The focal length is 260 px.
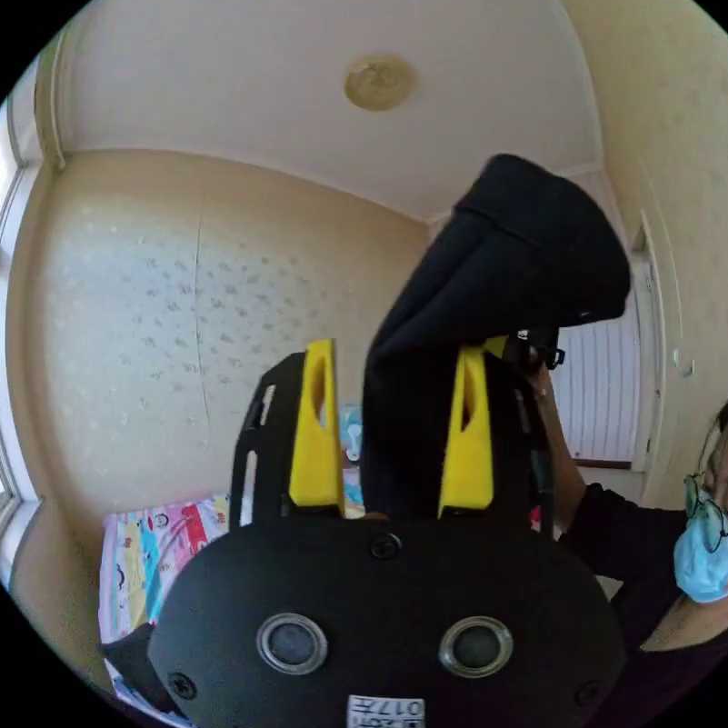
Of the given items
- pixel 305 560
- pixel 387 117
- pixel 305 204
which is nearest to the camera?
pixel 305 560

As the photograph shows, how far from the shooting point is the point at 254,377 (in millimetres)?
1683

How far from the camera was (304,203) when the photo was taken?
1819mm

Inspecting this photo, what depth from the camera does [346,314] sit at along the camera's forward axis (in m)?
2.124

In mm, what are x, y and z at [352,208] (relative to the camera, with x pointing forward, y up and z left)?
(2090, 1408, 140)

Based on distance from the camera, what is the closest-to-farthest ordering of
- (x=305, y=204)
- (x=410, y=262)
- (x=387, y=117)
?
1. (x=387, y=117)
2. (x=305, y=204)
3. (x=410, y=262)

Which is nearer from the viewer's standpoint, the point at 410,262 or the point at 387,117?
the point at 387,117

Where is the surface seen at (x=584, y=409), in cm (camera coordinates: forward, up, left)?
(179.3, -46.1, -201.5)

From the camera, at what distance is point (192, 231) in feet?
4.485

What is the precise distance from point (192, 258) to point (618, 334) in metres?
3.302

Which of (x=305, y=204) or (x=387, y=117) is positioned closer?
(x=387, y=117)

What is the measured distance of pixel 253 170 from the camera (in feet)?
5.016

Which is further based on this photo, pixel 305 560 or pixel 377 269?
pixel 377 269

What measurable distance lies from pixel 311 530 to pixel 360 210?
2.549 m

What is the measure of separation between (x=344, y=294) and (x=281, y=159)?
1.214 meters

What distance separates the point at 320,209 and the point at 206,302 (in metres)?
1.174

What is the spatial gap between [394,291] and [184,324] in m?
1.810

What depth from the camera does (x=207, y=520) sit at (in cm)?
118.6

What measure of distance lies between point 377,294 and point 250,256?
116.1cm

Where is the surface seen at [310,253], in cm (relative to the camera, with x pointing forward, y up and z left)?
(190.0, 86.3, 44.0)

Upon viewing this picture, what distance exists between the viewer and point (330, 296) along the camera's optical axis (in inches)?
79.82

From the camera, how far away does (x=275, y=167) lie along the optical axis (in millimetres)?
1605

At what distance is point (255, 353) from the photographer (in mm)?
1706
